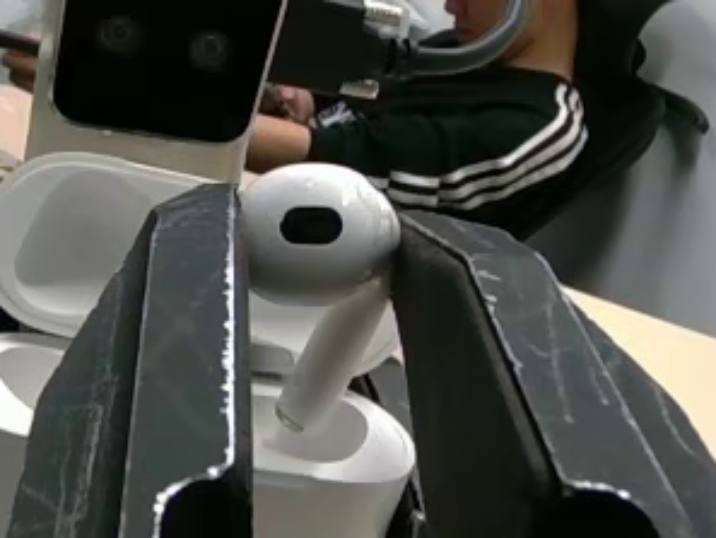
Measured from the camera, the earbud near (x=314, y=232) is 99 millimetres away.
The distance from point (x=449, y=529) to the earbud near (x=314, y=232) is 33 millimetres.
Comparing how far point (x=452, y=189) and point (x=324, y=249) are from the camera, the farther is point (x=452, y=189).
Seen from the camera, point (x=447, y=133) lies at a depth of 1057 millimetres.
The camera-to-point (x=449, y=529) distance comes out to 79 millimetres.
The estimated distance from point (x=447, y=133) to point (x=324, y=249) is 975 millimetres.
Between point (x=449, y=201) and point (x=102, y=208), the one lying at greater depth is point (x=449, y=201).
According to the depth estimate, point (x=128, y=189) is 165 millimetres from the camera.
